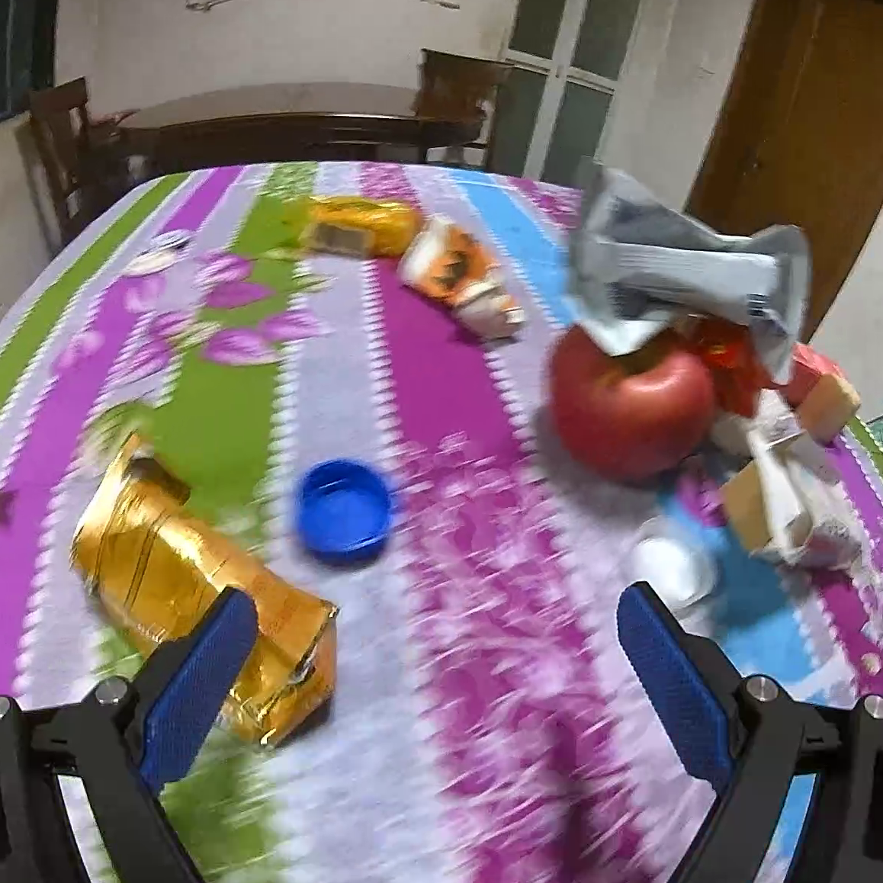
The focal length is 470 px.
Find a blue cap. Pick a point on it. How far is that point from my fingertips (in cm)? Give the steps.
Where the fingertips would meet: pixel (437, 592), depth ≈ 13.1 cm
Blue cap: pixel (345, 511), depth ≈ 16.8 cm
Ahead = object depth - fingertip depth = 16.8 - 13.1 = 3.7 cm
Right of the fingertips ≈ -3.3 cm
Down from the fingertips ≈ -2.0 cm
Distance = √(ahead² + right² + down²) = √(3.7² + (-3.3)² + (-2.0)²) = 5.3 cm
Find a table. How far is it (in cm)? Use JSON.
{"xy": [480, 727], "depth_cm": 12.6}
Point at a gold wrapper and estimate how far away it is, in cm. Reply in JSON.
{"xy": [190, 575], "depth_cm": 11.4}
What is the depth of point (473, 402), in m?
0.222
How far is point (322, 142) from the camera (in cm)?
80.3
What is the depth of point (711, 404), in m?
0.166
